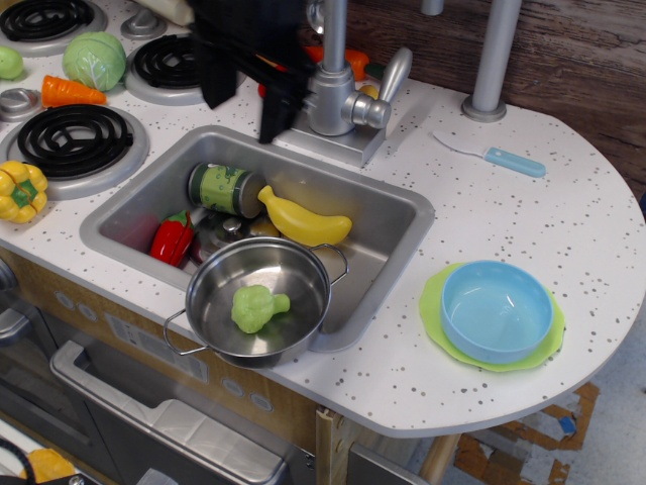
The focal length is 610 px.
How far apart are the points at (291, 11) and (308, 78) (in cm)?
4.5
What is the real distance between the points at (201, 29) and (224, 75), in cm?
3.5
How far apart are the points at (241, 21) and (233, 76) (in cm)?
7.2
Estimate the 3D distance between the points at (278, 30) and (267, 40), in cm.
0.9
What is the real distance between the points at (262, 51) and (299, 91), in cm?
3.2
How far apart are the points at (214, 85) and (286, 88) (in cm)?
7.1
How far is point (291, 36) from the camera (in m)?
0.375
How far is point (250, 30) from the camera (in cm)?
35.5
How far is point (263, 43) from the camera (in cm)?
36.2
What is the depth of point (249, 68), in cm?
38.4
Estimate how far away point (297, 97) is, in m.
0.371
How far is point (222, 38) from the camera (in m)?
0.394
